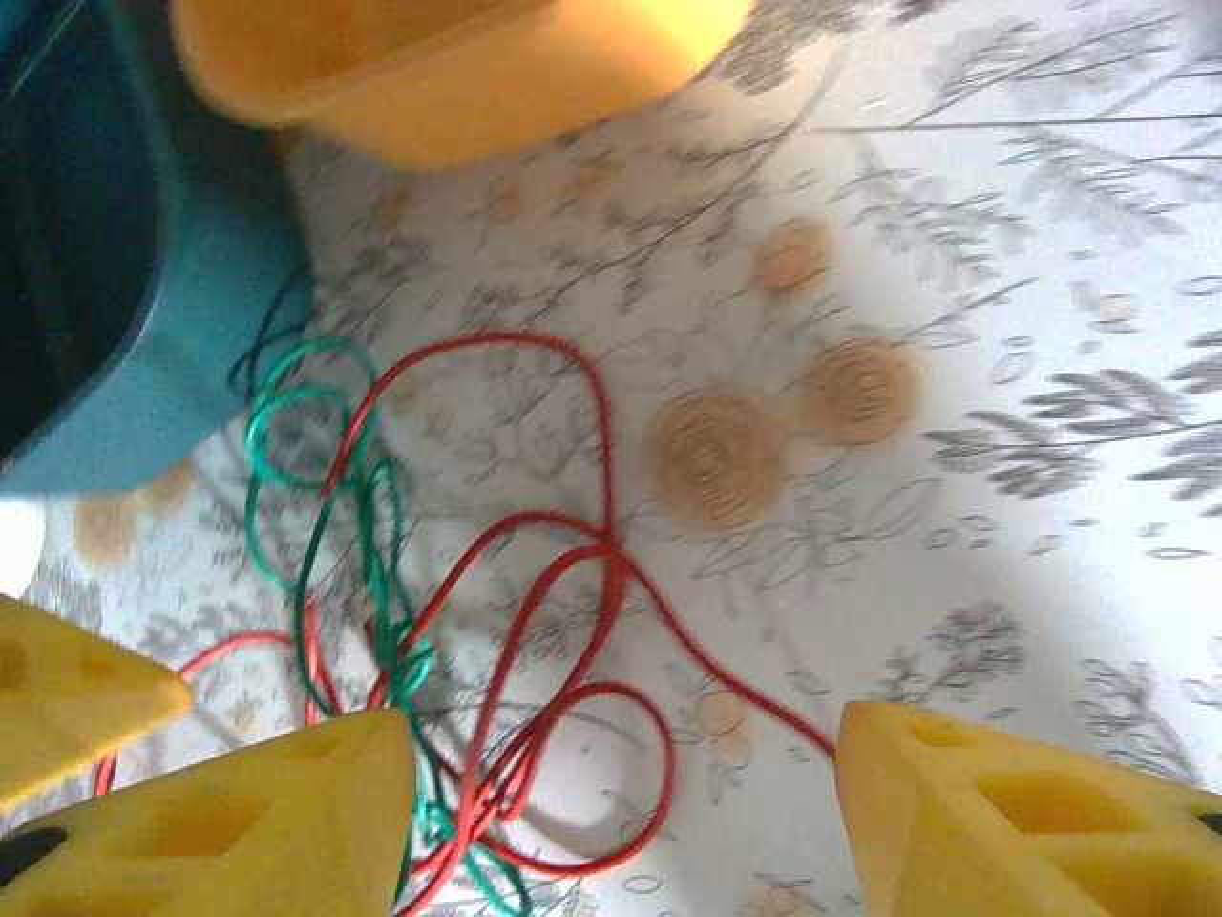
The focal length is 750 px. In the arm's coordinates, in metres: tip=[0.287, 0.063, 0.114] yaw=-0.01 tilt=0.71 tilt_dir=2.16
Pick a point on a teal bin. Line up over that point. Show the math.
Teal bin: pixel (111, 371)
Where the gripper would land: (801, 646)
Gap right in the picture ~ -0.185 m
Gap up in the picture ~ 0.079 m
Picture right, in the arm's axes = (cos(yaw), sin(yaw)) = (cos(-0.01), sin(-0.01)) = (1.000, -0.010)
Picture up, in the arm's axes = (-sin(yaw), cos(yaw)) = (0.010, 1.000)
Move = gap right * picture right + gap up * picture up = -0.185 * (1.000, -0.010) + 0.079 * (0.010, 1.000) = (-0.184, 0.081) m
Goal = tip + move = (0.287, 0.063) + (-0.184, 0.081) = (0.103, 0.144) m
Length of the move = sqrt((-0.184)**2 + 0.081**2) = 0.201 m
Already lined up (within 0.02 m)? 0.201 >= 0.02, so no
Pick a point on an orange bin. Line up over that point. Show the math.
Orange bin: pixel (430, 85)
Where the gripper would land: (801, 646)
Gap right in the picture ~ -0.069 m
Gap up in the picture ~ 0.136 m
Picture right, in the arm's axes = (cos(yaw), sin(yaw)) = (cos(-0.01), sin(-0.01)) = (1.000, -0.010)
Picture up, in the arm's axes = (-sin(yaw), cos(yaw)) = (0.010, 1.000)
Move = gap right * picture right + gap up * picture up = -0.069 * (1.000, -0.010) + 0.136 * (0.010, 1.000) = (-0.068, 0.137) m
Goal = tip + move = (0.287, 0.063) + (-0.068, 0.137) = (0.219, 0.200) m
Length of the move = sqrt((-0.068)**2 + 0.137**2) = 0.153 m
Already lined up (within 0.02 m)? 0.153 >= 0.02, so no
